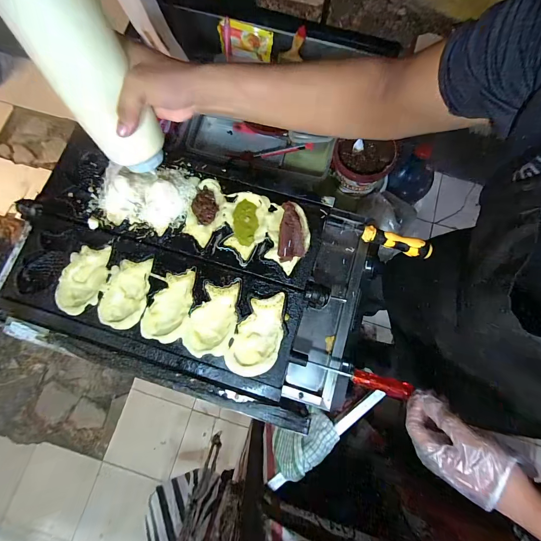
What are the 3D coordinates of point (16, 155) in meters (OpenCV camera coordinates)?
(-1.333, -0.606, 1.455)

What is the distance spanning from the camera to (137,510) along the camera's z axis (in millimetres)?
1297

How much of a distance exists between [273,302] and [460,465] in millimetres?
304

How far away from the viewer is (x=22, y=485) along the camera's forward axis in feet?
4.018

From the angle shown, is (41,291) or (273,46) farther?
(273,46)

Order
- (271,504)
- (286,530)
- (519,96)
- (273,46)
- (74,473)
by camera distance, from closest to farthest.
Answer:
(519,96) → (286,530) → (271,504) → (273,46) → (74,473)

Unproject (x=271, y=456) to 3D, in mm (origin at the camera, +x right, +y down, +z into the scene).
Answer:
(3, 423, 681)

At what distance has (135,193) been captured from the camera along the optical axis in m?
0.493

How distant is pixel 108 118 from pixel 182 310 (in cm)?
29.5

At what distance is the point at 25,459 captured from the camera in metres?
1.251

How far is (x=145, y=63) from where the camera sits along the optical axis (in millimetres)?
308

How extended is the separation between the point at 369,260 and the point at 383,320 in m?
0.945

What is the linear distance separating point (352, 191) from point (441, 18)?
5.959ft

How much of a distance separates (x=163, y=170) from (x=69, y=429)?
1.389 meters

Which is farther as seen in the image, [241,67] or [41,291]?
[41,291]

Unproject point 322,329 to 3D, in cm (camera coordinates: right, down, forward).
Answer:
(9.6, 10.7, 53.1)

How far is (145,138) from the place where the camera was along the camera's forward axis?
14.60 inches

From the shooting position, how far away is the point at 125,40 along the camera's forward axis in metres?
0.304

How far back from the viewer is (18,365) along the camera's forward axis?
4.401 ft

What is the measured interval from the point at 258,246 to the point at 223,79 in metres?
0.254

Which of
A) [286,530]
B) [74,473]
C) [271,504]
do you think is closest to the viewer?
[286,530]

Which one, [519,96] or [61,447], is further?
[61,447]

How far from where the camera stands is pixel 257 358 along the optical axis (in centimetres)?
46.5
